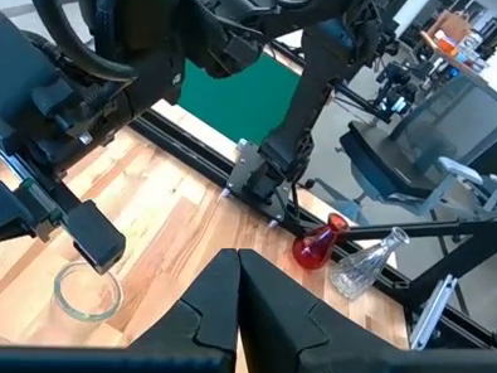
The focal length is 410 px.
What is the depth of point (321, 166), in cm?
292.5
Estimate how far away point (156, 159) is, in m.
0.742
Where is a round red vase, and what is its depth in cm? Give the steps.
Pixel: (311, 248)
Edge pixels: (299, 263), (343, 218)
Span in the image = sqrt((343 - 299)^2 + (263 - 218)^2) = 63 px
Physical span: about 10.9 cm
Distance from the camera = focal length * physical span / span in the image = 410 * 10.9 / 63 = 70.9 cm
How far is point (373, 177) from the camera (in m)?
2.251
